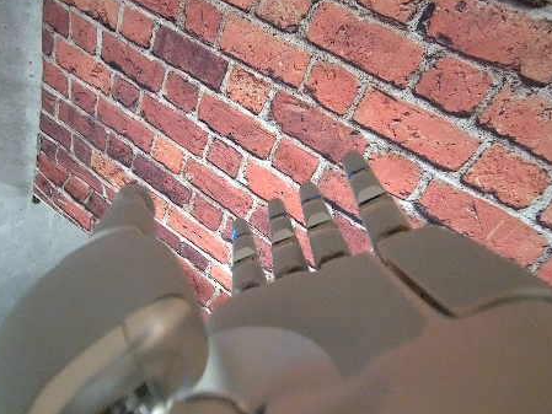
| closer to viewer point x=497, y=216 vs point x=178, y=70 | Point x=497, y=216. |
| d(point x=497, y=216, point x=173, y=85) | 628 mm. |
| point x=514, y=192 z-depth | 431 mm. |
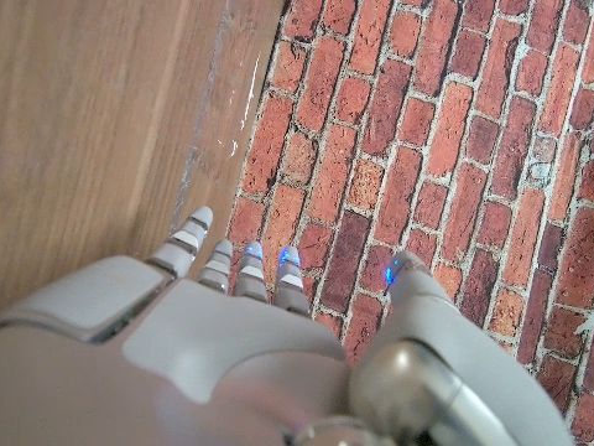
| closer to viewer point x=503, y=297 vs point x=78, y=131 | Point x=78, y=131. |
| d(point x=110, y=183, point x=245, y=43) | 288 mm. |
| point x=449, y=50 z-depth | 590 mm. |
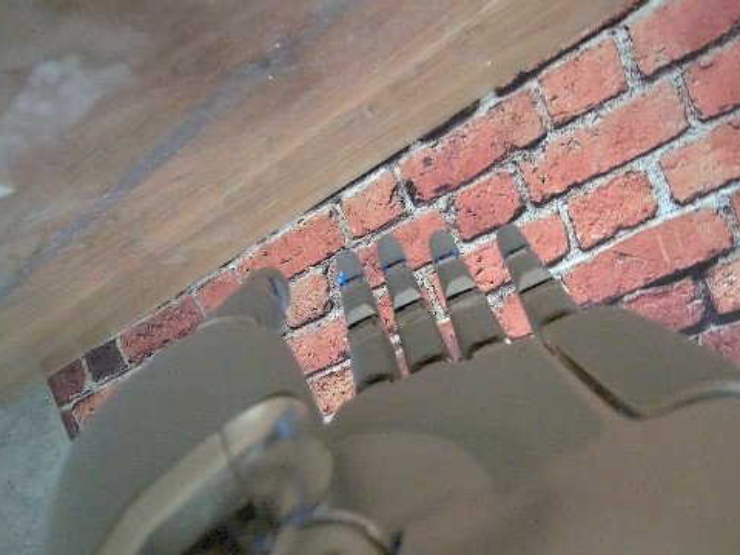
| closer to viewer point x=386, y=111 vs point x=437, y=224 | Point x=386, y=111. |
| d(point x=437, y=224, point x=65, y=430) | 835 mm. |
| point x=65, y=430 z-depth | 737 mm. |
